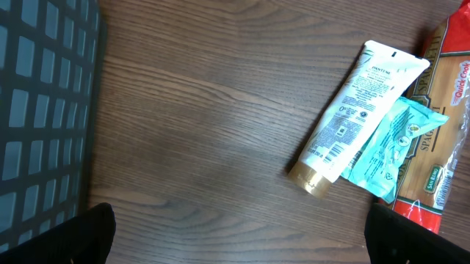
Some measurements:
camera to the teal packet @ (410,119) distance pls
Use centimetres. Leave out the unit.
27.8

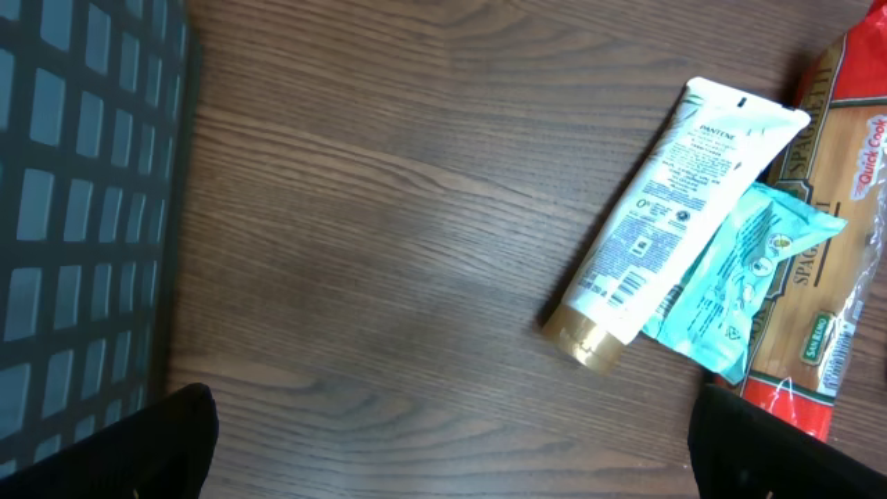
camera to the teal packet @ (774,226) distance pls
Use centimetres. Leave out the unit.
27.8

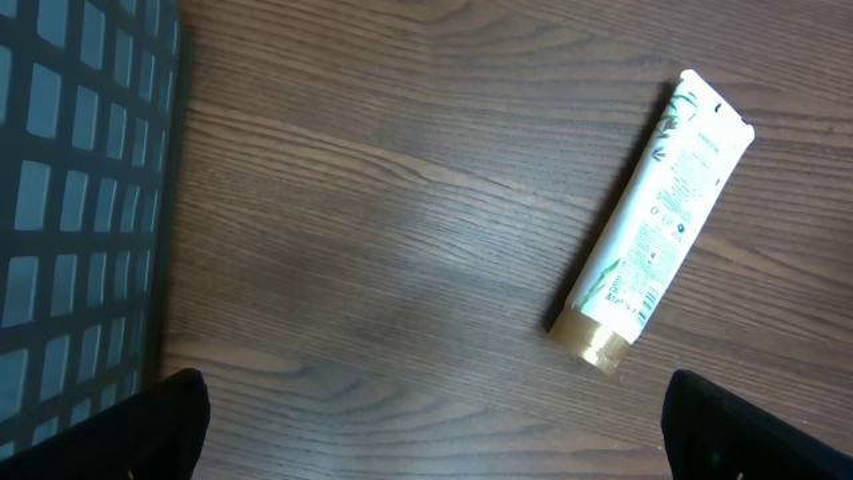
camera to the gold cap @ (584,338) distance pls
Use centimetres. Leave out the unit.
27.5

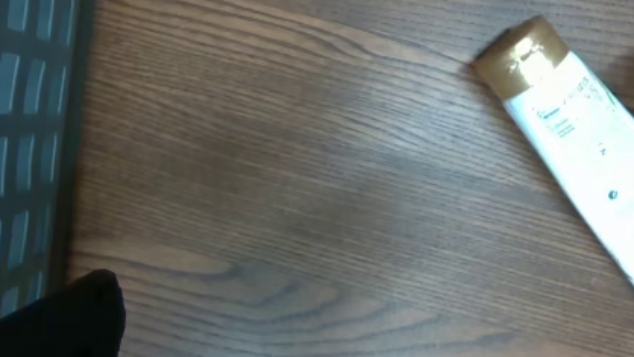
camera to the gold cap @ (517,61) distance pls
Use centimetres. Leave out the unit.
29.1

